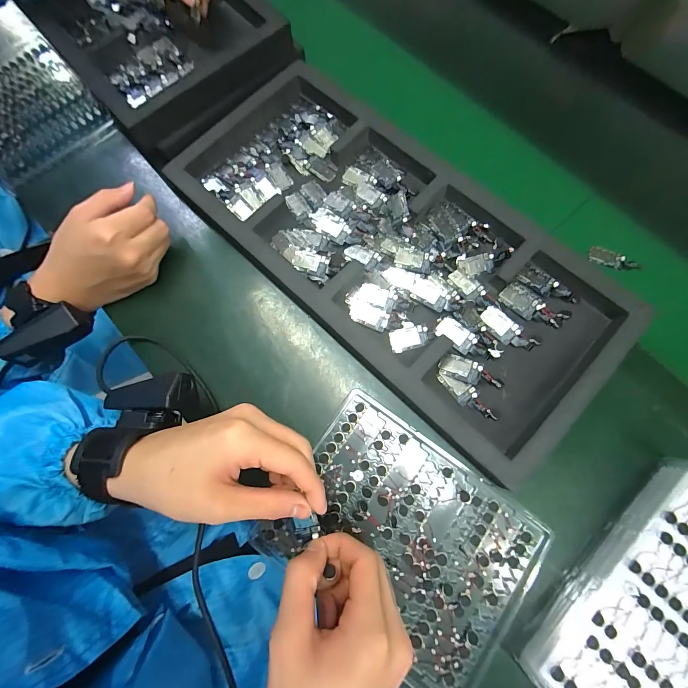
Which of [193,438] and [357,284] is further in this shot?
[357,284]

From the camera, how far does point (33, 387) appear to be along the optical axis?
25.8cm

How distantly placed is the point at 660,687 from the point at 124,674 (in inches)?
14.67

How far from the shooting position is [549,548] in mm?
279

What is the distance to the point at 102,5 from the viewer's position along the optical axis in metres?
0.412

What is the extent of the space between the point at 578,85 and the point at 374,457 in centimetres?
62.7

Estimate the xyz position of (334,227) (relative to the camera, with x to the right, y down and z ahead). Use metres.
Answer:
(-0.010, -0.128, 0.355)

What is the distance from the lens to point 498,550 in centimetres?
28.4

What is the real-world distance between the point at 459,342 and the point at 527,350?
68 mm

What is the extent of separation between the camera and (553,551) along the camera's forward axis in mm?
277

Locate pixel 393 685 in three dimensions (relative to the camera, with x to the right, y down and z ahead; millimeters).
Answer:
(28, 194, 183)

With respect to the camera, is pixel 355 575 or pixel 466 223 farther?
pixel 466 223

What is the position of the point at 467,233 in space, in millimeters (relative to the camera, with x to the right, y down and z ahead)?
(133, -119, 347)

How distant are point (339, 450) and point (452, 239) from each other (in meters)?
0.246

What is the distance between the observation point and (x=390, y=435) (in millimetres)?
311

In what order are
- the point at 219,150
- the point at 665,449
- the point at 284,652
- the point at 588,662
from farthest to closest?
the point at 219,150
the point at 665,449
the point at 588,662
the point at 284,652

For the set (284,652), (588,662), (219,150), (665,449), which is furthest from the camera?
(219,150)

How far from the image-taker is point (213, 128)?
0.375 meters

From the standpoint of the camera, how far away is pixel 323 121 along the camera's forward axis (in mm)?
389

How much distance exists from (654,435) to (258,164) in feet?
1.629

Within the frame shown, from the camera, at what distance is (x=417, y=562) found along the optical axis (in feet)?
0.931

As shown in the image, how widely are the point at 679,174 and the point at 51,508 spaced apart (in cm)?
82.4

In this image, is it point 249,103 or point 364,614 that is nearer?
point 364,614
